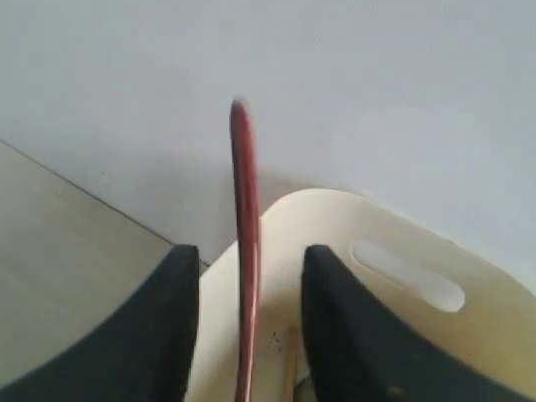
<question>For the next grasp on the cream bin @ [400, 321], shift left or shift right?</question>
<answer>right</answer>
